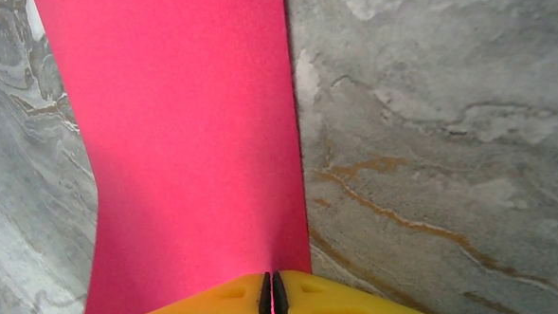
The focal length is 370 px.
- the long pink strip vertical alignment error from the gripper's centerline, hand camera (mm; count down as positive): -64
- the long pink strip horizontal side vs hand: left
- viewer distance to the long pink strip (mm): 83
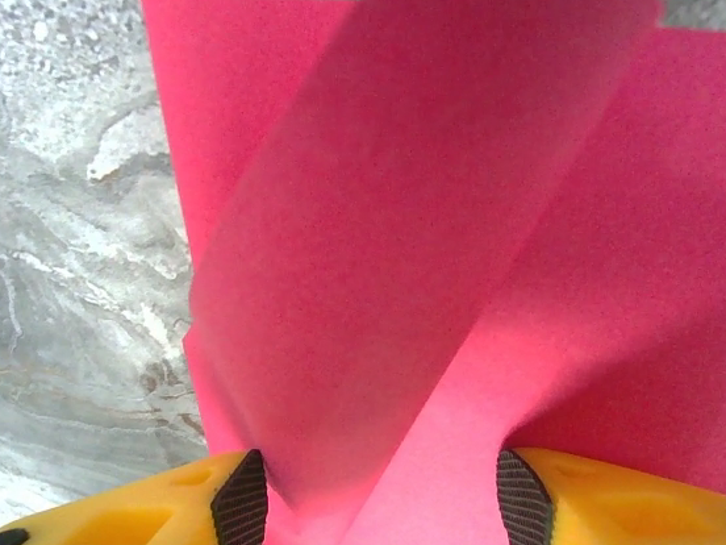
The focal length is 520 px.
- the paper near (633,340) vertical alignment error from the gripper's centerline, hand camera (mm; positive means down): -33
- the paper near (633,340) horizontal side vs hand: right
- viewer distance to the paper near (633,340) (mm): 71
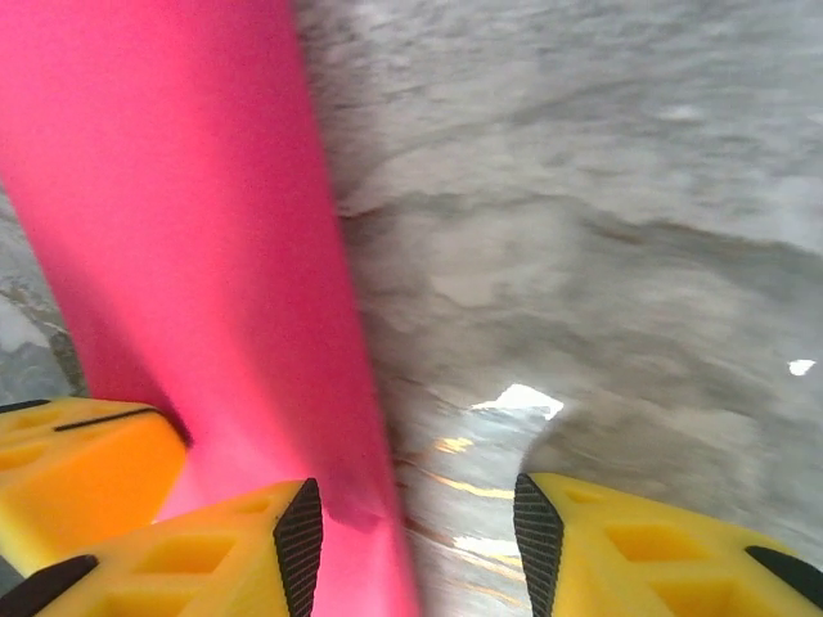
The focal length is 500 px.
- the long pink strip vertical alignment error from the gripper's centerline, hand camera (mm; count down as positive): -55
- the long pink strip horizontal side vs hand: left
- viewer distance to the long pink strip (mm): 93
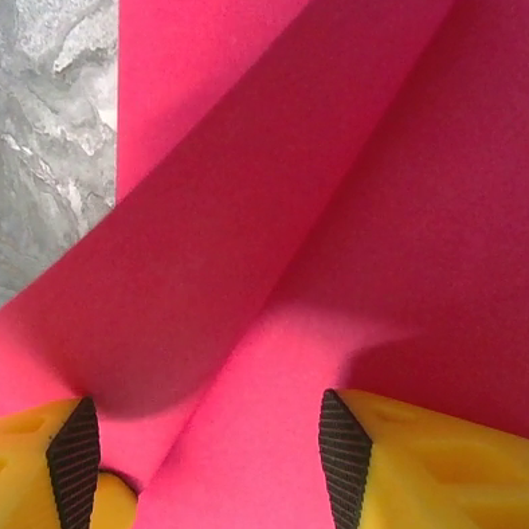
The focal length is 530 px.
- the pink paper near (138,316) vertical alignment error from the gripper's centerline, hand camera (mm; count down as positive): -22
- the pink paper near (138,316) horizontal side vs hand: left
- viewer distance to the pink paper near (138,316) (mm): 84
